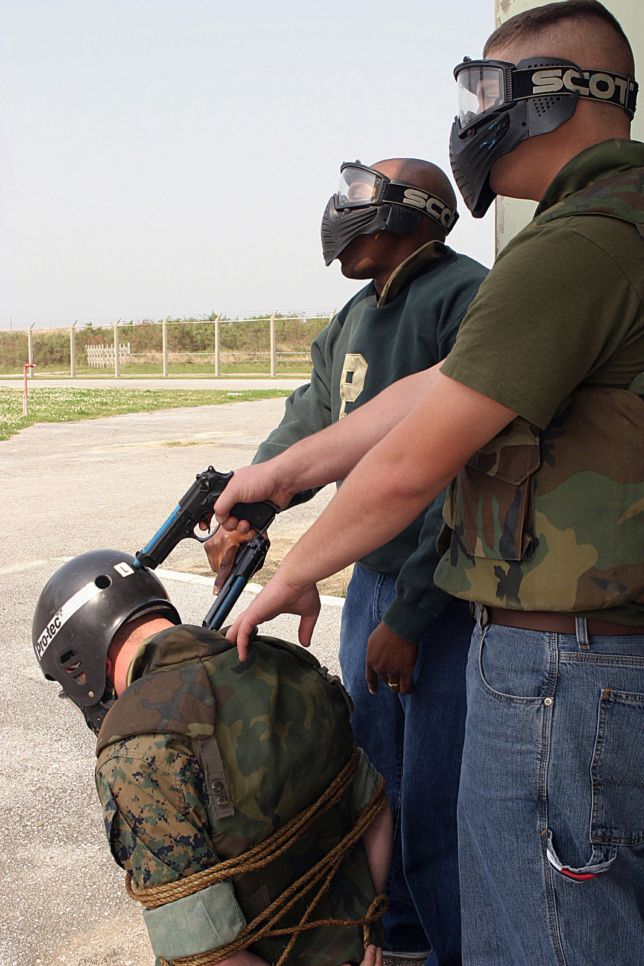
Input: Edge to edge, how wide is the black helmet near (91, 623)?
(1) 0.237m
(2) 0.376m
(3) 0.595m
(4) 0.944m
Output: 1
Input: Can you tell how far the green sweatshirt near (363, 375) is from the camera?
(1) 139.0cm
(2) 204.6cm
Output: 2
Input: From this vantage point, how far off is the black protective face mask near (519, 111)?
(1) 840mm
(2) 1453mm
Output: 2
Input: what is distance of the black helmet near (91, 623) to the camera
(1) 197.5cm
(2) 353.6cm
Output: 1
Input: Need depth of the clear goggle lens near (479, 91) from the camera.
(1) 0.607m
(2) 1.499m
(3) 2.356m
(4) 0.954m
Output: 2
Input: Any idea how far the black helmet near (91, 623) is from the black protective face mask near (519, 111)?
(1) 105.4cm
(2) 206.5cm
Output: 1
